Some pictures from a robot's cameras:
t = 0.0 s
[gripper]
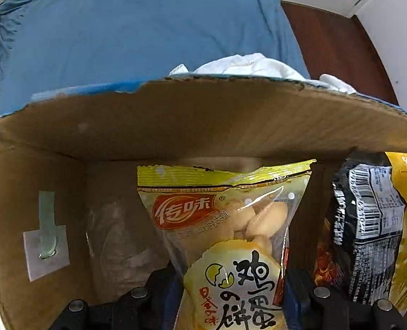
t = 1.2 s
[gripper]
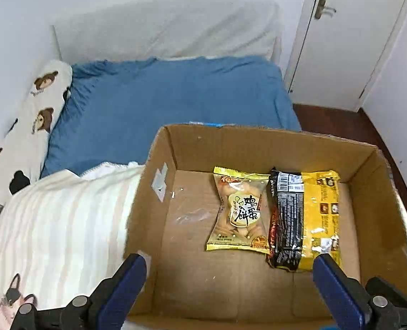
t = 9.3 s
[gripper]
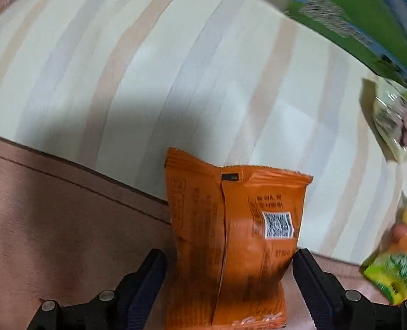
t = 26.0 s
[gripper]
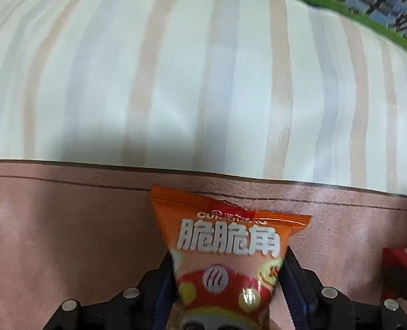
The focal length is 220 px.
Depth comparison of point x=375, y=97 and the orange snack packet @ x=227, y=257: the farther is point x=375, y=97.
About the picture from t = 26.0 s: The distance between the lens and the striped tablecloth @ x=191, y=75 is 12.5 cm.
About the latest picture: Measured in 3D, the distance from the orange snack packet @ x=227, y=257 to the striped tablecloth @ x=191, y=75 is 10.2 cm.
